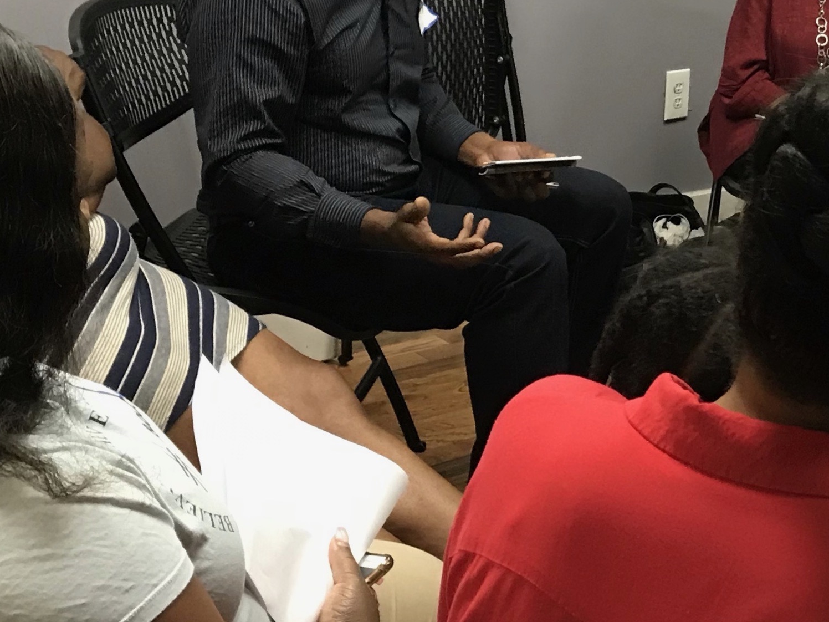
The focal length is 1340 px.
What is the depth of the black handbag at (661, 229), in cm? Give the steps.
Edge pixels: (689, 196), (628, 264)
Actual size ≈ 23.4 cm
Apparent size = sqrt((689 - 628)^2 + (264 - 196)^2) = 91 px
Depth = focal length * actual size / apparent size = 1340 * 23.4 / 91 = 344.6 cm
